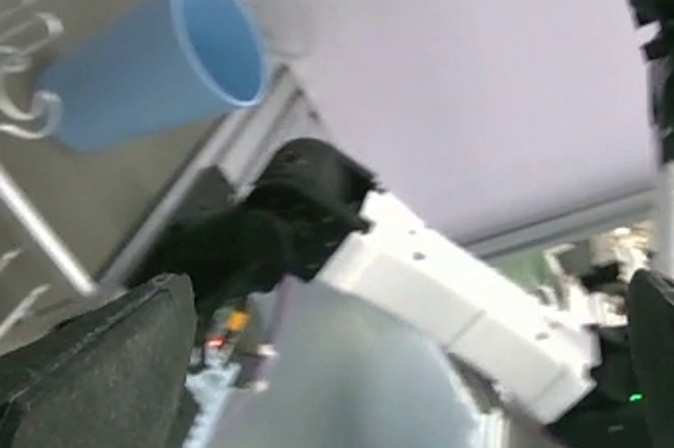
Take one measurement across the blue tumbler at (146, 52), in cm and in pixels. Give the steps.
Real size ≈ 7.3 cm
Edges: (132, 8), (170, 127)
Apparent size = √((170 - 132)² + (127 - 8)²) = 125 px
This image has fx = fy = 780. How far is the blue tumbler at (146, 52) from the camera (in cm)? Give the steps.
Depth = focal length × real size / apparent size = 780 × 7.3 / 125 = 45.6 cm
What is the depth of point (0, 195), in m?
0.361
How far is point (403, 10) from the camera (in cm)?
76.3
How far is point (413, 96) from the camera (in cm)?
81.2
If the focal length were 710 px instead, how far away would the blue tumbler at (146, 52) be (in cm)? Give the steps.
Depth = focal length × real size / apparent size = 710 × 7.3 / 125 = 41.5 cm
